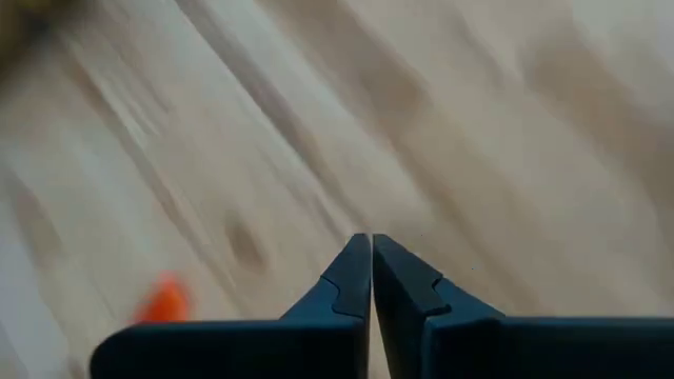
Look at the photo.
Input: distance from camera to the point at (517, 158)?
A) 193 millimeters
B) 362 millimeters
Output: A
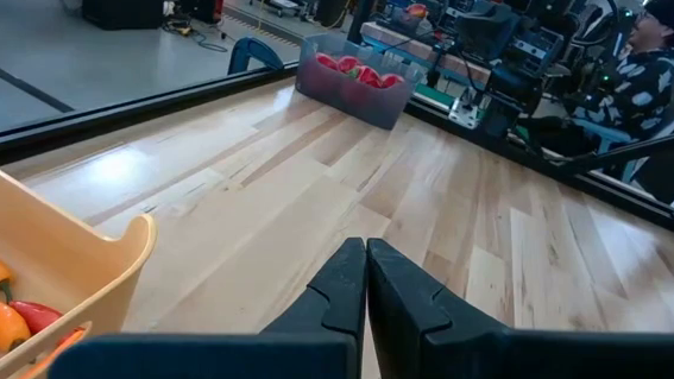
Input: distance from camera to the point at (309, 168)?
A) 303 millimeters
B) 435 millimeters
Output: B
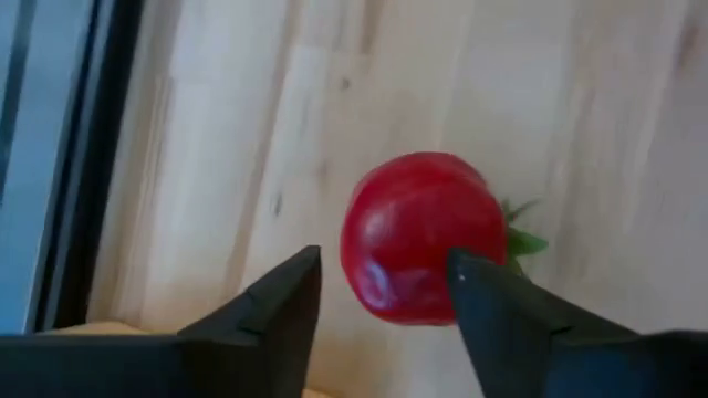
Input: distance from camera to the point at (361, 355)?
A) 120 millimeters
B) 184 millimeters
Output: B
